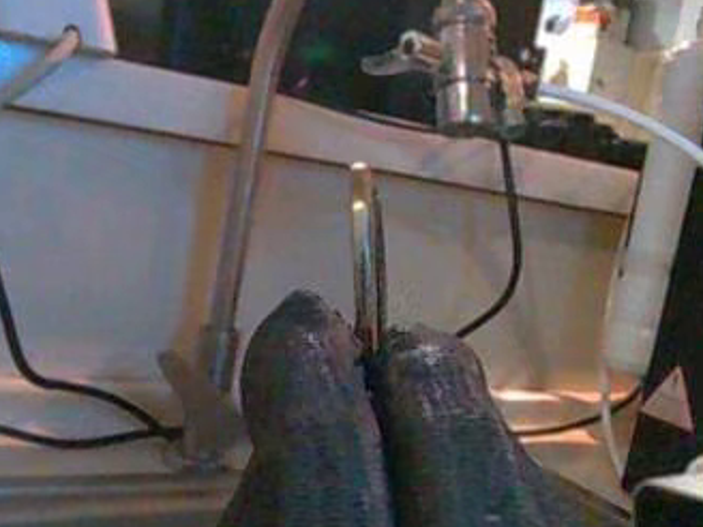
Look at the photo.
Q: Depth comparison between the surface at (234, 114) and the surface at (273, 517): which is farther? Tell me briefly.
A: That's the surface at (234, 114).
Q: Depth comparison between the surface at (491, 410) and the surface at (328, 131): which is farther? Tell me briefly.
A: That's the surface at (328, 131).
Q: Depth comparison between the surface at (581, 450) and the surface at (652, 423): which is farther? Tell me briefly.
A: That's the surface at (581, 450).
Q: How far is the surface at (268, 163) from where the picture was taken, in cm? Tell me briefly.
A: About 57.6 cm from the camera.
Q: how far the surface at (491, 410) from the surface at (273, 517)
Use cm. Tell me briefly.
A: Straight line: 2.8 cm.
Q: Estimate the distance that separates the surface at (268, 163) and the surface at (234, 114). Use cm. Tell me briefly.
A: It comes to 4.6 cm.
